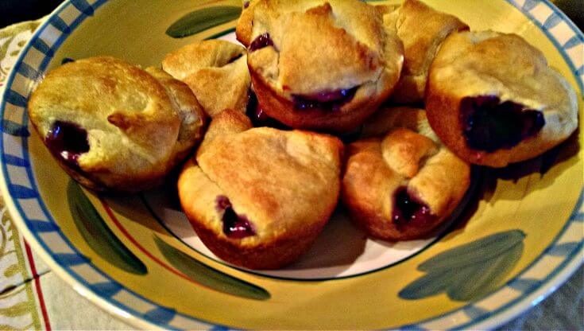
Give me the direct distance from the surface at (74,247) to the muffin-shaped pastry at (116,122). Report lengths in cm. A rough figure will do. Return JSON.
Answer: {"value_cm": 5}
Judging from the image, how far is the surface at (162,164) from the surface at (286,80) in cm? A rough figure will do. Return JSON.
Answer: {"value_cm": 6}
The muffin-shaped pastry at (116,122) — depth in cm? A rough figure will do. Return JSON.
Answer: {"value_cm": 27}
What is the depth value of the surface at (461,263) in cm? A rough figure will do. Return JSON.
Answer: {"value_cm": 27}
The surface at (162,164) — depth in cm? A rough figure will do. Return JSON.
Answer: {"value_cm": 28}
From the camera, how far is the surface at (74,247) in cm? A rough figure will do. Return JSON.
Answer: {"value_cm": 26}
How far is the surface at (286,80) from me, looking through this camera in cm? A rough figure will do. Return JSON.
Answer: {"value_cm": 27}
